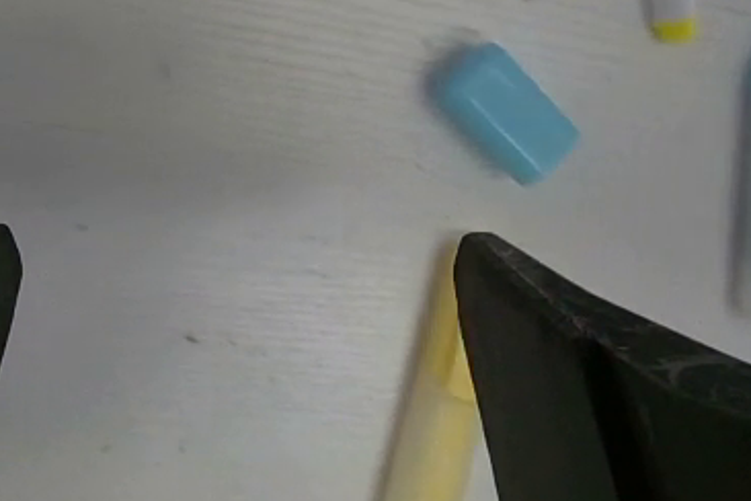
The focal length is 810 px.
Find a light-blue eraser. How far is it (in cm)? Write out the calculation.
Position in the image: (485, 93)
Endpoints: (472, 140), (533, 82)
Size in pixels = √((533 − 472)² + (140 − 82)²) = 84 px
Actual size ≈ 2.4 cm
Depth = focal length × actual size ÷ size in pixels = 810 × 2.4 ÷ 84 = 23.1 cm
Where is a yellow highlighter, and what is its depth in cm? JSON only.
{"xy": [429, 469], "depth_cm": 25.0}
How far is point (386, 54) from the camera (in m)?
0.243
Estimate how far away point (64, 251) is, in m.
0.238
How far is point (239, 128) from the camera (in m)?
0.240
